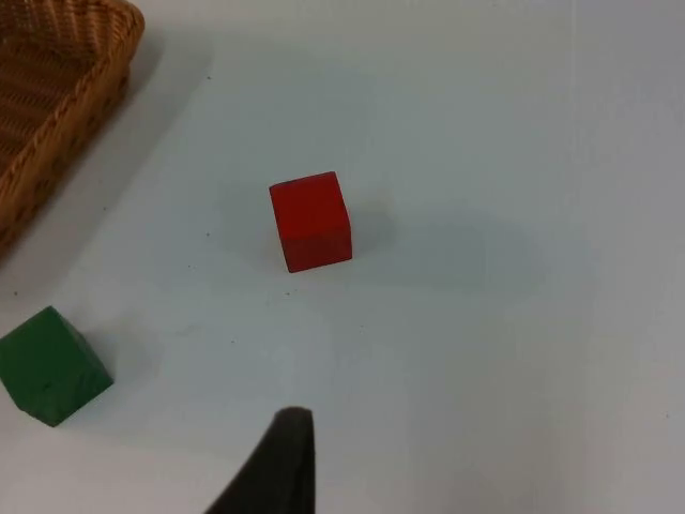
1. If the photo is revealed on screen with a downward wipe, which of the red cube at column 310, row 211 or the flat-lying green foam cube at column 54, row 374 shows up first?
The red cube.
2. To keep the flat-lying green foam cube at column 54, row 374 from colliding with the red cube at column 310, row 211, which sideways direction in the image should it not be moved, right or left?
Right.
3. Were the flat-lying green foam cube at column 54, row 374 swapped with the red cube at column 310, row 211, would the flat-lying green foam cube at column 54, row 374 move toward the right side of the frame?
Yes.
4. If the robot collected items in top-down order as shown in the photo, which of the red cube at column 310, row 211 or the flat-lying green foam cube at column 54, row 374 would be collected later?
The flat-lying green foam cube.
5. Placing a thin print of this photo face down on a lightbox and looking down through the paper, which side would the basket at column 67, row 50 appear on: left or right?
Right.
